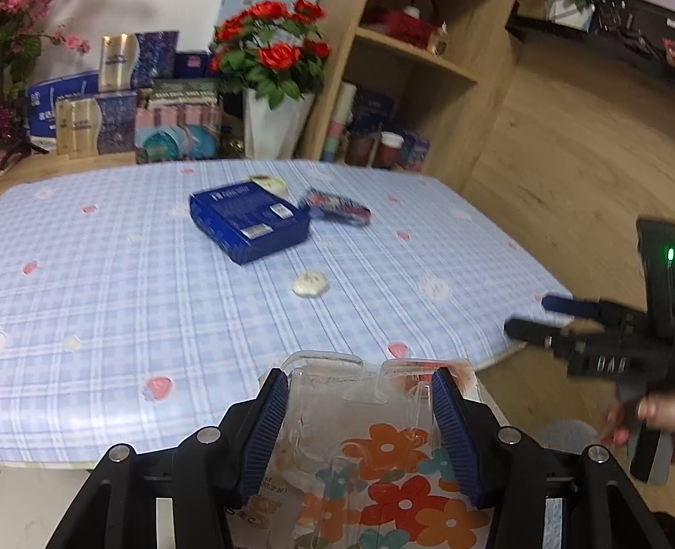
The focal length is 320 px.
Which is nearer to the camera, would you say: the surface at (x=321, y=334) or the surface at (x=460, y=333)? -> Should be the surface at (x=321, y=334).
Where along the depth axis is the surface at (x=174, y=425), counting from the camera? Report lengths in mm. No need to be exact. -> Looks like 230 millimeters.
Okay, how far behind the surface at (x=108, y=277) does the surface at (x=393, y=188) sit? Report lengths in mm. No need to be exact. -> That's about 434 millimeters.
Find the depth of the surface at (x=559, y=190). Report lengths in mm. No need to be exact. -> 694 millimeters from the camera.
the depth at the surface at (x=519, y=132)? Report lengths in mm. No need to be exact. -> Roughly 783 millimeters from the viewpoint.
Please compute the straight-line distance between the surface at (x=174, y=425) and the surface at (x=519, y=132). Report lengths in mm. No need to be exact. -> 1038 millimeters
